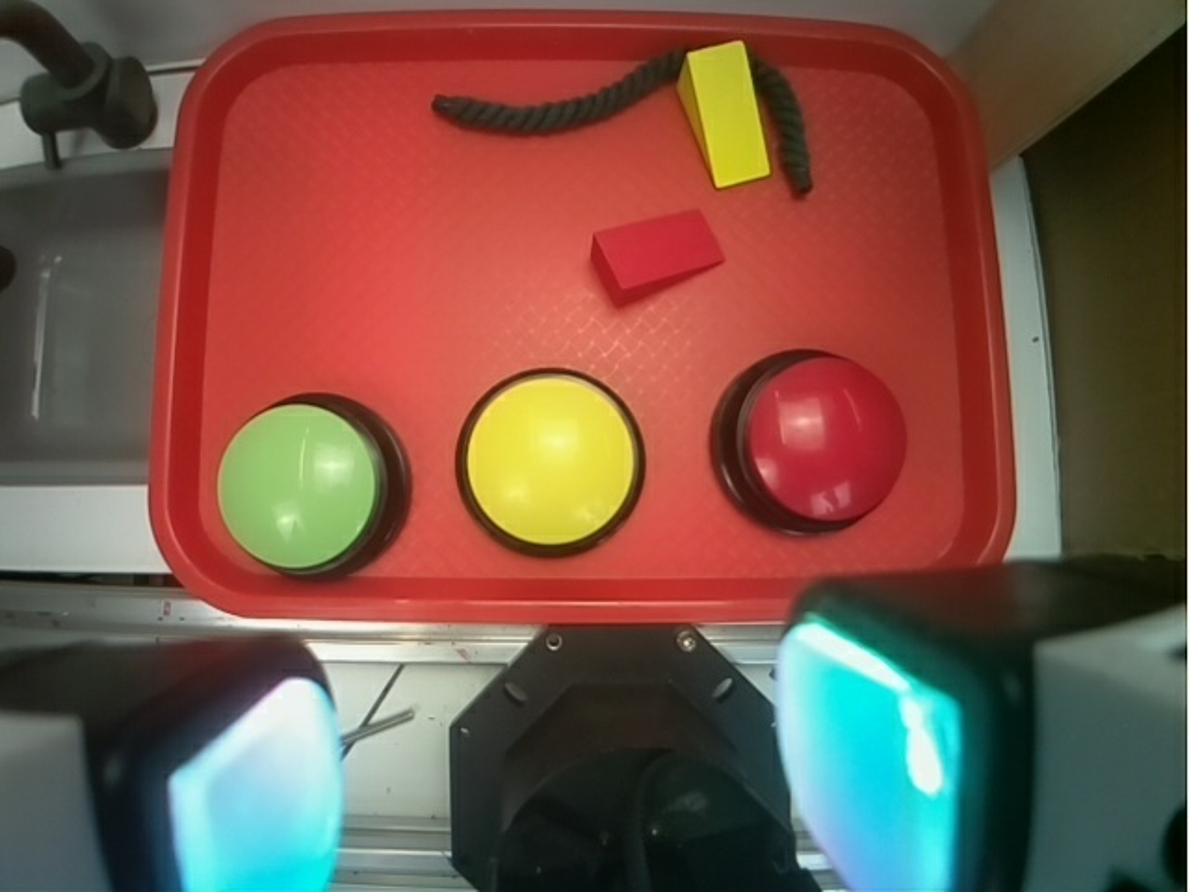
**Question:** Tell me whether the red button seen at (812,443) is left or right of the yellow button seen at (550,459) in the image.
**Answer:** right

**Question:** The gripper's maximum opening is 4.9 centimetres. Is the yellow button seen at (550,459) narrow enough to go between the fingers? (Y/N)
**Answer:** N.

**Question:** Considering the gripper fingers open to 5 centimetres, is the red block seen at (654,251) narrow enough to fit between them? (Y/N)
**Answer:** Y.

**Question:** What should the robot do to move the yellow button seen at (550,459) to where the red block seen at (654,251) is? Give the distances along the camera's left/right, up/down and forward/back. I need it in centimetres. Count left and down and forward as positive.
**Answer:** (-4.7, -9.6, +2.5)

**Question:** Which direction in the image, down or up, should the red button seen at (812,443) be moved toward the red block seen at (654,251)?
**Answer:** up

